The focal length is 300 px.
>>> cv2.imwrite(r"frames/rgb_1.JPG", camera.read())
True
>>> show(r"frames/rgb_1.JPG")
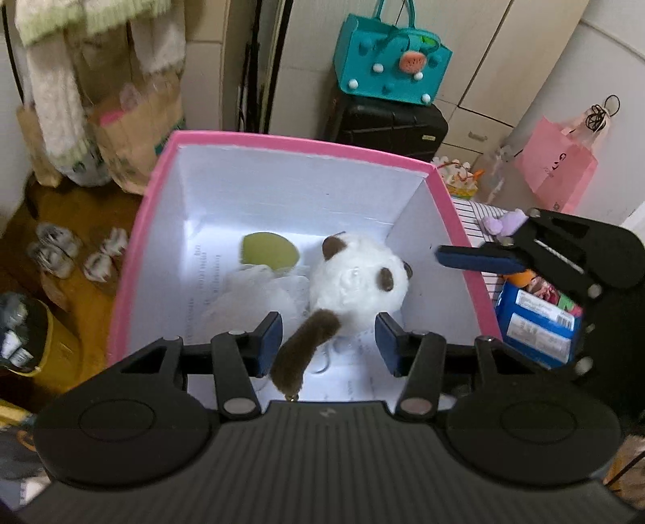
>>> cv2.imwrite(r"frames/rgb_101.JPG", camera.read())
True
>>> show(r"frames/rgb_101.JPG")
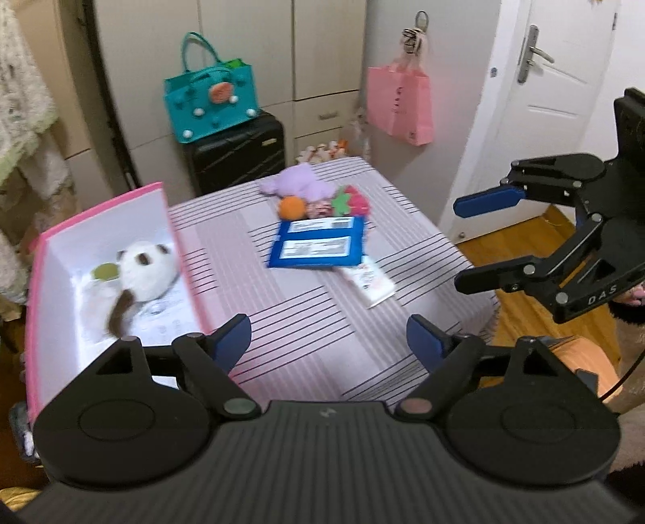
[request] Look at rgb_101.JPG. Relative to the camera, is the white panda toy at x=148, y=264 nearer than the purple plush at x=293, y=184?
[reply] Yes.
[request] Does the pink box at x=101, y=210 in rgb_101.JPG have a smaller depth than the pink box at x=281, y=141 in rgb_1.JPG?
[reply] No.
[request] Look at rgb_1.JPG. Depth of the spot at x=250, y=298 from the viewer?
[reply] ~7.7 in.
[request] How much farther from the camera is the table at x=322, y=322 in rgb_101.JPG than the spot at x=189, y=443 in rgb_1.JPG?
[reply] 12.1 in.
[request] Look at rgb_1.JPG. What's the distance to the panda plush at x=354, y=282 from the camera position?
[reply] ~7.7 in.
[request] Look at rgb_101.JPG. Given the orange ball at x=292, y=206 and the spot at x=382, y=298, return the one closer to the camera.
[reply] The spot at x=382, y=298.
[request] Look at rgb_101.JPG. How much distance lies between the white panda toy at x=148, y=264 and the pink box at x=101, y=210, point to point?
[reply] ~4.3 in.
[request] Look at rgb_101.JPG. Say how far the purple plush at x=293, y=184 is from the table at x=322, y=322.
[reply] ~9.2 in.
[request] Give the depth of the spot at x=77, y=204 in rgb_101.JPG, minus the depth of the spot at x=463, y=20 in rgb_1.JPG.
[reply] 7.7 in.
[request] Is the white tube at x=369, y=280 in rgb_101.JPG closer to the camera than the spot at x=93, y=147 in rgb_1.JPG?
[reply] Yes.
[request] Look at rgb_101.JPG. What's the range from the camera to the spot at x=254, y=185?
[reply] ~20.5 in.
